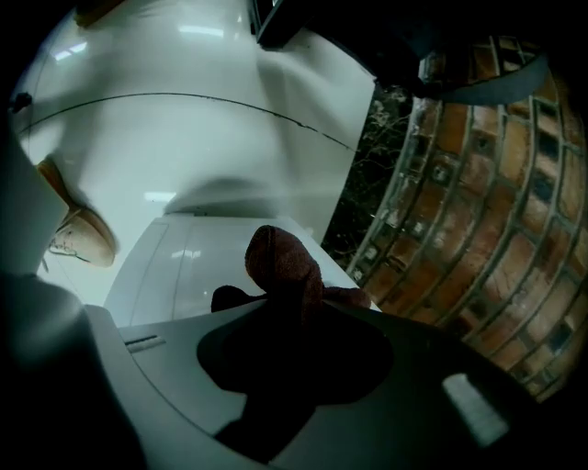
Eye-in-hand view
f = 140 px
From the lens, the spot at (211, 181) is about 21.0 cm away.
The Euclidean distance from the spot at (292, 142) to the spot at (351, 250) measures 27.8 cm.
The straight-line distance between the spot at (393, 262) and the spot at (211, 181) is 38.2 cm.
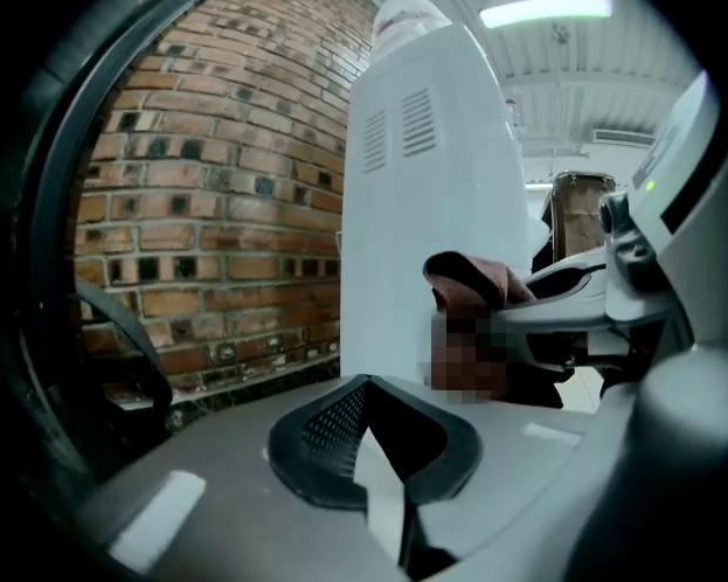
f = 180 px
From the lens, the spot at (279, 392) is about 38.4 cm away.
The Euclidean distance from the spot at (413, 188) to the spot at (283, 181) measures 31.2 cm.
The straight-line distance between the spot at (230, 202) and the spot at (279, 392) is 44.6 cm.
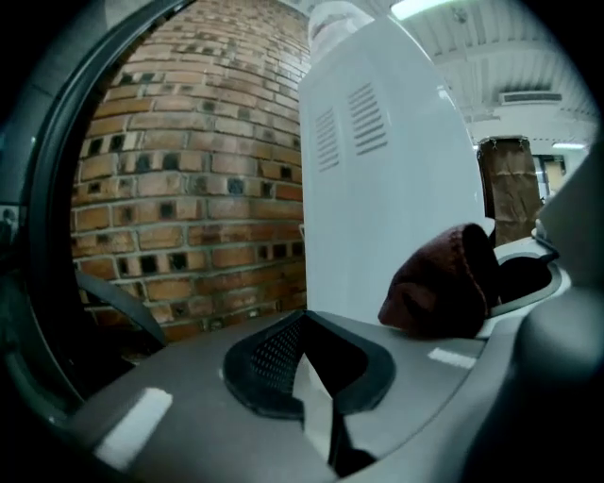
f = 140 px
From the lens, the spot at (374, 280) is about 17.5 cm away.
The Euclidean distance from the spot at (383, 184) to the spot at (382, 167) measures 2.2 cm.
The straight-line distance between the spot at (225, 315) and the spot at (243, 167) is 40.6 cm.
